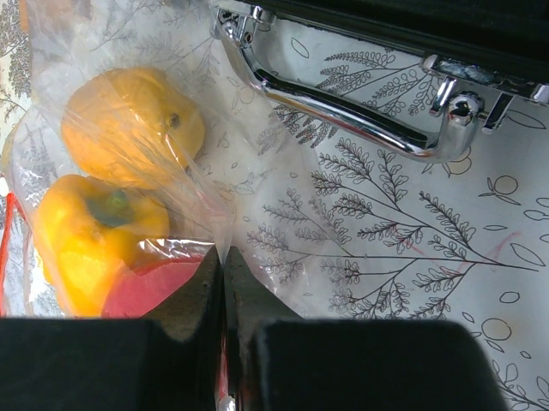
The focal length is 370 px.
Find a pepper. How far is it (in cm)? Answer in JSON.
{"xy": [95, 217], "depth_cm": 19.0}
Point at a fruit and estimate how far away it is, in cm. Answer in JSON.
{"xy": [133, 122], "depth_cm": 16.7}
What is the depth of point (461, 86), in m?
0.11
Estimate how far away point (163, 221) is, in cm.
18.9
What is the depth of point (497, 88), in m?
0.10
